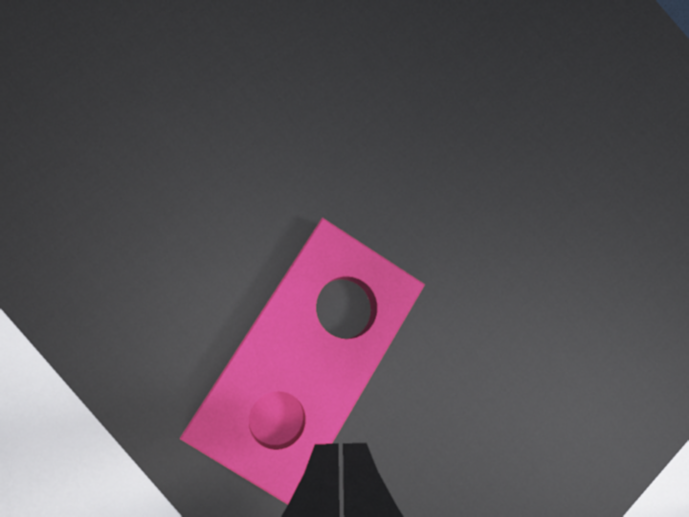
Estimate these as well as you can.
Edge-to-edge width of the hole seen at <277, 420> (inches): 0.6
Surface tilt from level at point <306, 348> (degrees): 0
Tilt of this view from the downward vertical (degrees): 13
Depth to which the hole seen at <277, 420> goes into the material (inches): 0.3
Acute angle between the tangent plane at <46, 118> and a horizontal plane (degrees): 0
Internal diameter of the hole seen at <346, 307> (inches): 0.7
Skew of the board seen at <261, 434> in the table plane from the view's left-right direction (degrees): 58
